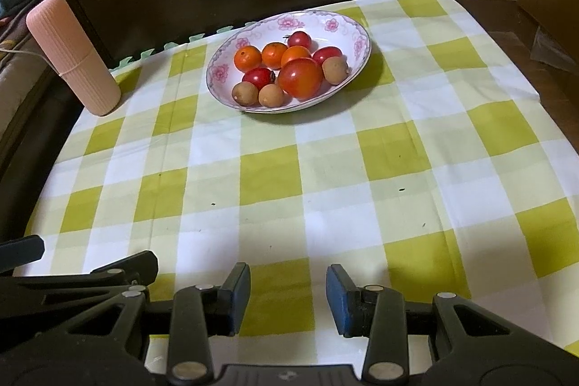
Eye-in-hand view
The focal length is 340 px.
How wide is the tomato near (300, 77) from the gripper's point of view?
=> 0.040 m
At what distance from the camera does the tomato near (300, 77) appear?
=> 0.297 m
